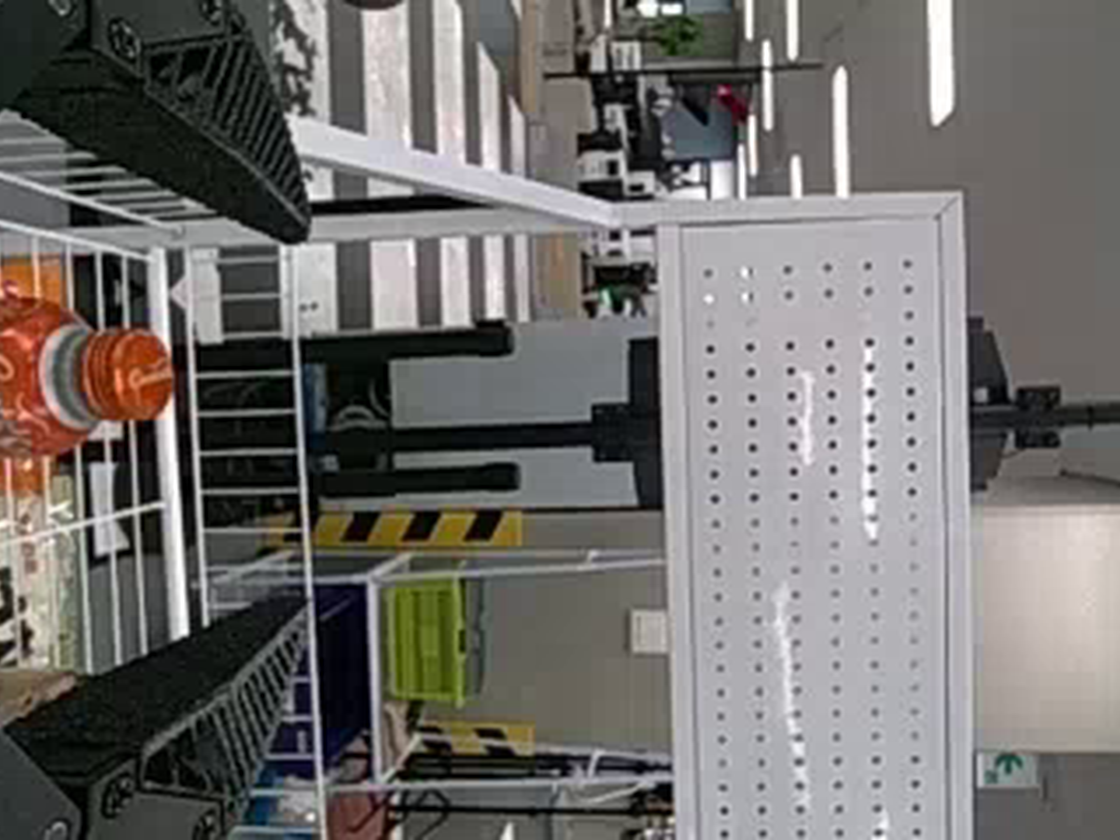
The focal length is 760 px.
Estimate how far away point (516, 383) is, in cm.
224.4
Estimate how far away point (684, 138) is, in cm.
676.1
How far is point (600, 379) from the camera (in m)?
2.211
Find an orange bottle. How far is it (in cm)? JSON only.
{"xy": [68, 376], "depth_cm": 29.6}
